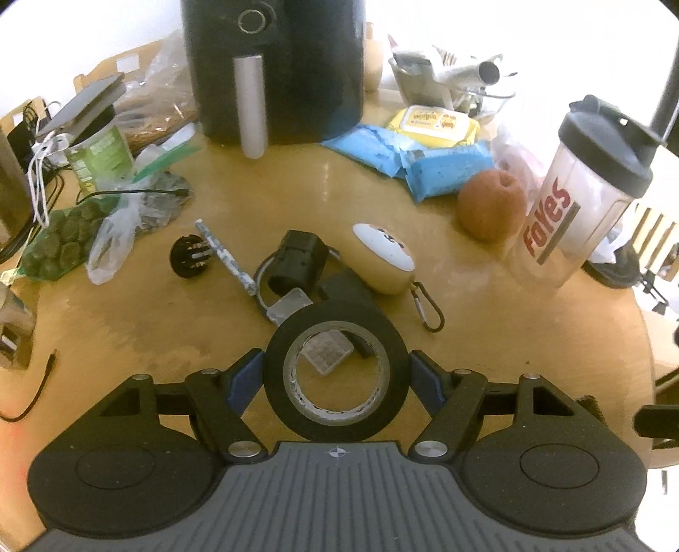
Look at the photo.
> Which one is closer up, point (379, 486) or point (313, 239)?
point (379, 486)
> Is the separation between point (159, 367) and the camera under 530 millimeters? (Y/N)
Y
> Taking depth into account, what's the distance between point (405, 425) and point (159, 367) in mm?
202
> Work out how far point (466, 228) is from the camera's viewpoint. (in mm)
313
